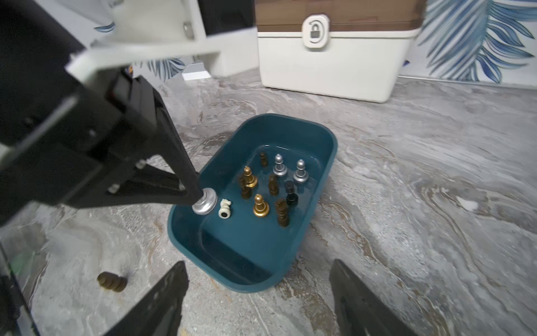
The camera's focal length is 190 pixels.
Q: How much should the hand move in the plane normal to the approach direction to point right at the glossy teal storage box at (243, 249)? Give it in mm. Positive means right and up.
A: (-25, -124)
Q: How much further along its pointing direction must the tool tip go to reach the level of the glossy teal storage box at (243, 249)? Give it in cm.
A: 12.0
